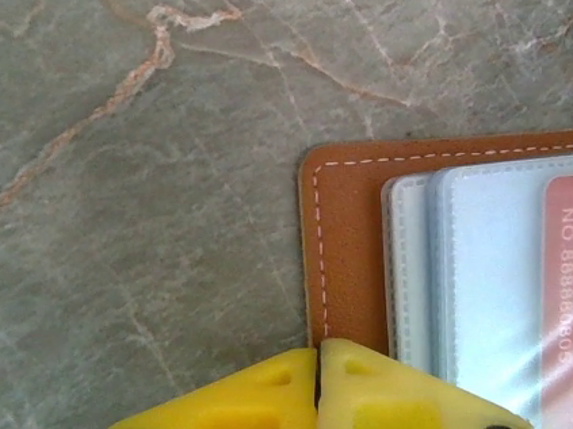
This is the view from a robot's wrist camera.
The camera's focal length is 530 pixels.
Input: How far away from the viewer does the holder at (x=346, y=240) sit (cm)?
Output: It's roughly 9 cm from the lens.
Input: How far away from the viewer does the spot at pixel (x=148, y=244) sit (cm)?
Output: It's roughly 9 cm from the lens.
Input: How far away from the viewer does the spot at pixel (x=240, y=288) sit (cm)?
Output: It's roughly 9 cm from the lens.
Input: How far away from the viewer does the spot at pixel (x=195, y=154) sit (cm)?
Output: It's roughly 9 cm from the lens.
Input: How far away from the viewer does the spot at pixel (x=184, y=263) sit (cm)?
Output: It's roughly 9 cm from the lens.
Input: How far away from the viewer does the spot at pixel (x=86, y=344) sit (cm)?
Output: It's roughly 9 cm from the lens.
